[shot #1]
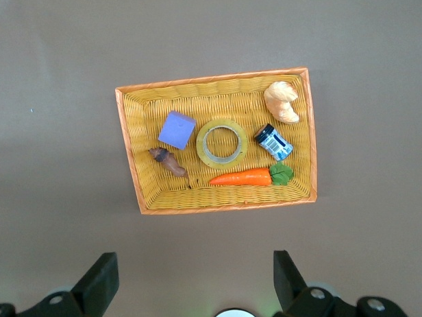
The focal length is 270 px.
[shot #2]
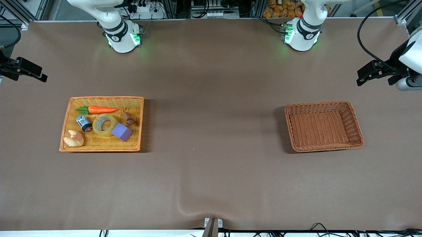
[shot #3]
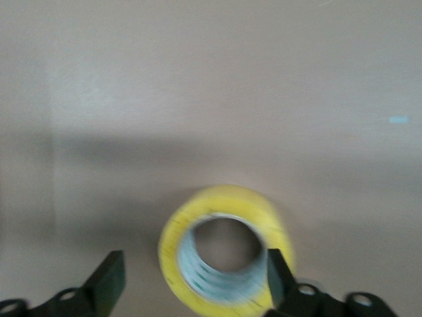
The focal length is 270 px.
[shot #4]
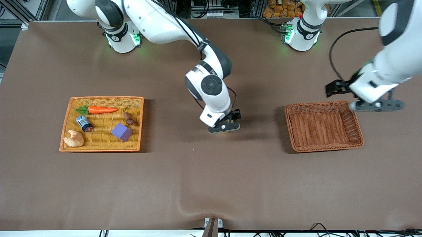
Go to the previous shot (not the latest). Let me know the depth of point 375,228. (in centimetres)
Approx. 23.8 cm
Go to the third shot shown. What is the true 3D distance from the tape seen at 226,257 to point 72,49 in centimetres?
Approx. 26.4 cm
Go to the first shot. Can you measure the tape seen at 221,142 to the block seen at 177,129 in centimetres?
Approx. 11.7 cm
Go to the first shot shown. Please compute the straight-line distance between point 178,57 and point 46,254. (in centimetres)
Approx. 61.5 cm
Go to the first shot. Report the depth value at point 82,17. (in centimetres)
Approx. 58.8 cm
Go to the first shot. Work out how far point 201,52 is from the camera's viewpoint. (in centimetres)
Approx. 58.6 cm
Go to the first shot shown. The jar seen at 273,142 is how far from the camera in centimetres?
Approx. 56.7 cm
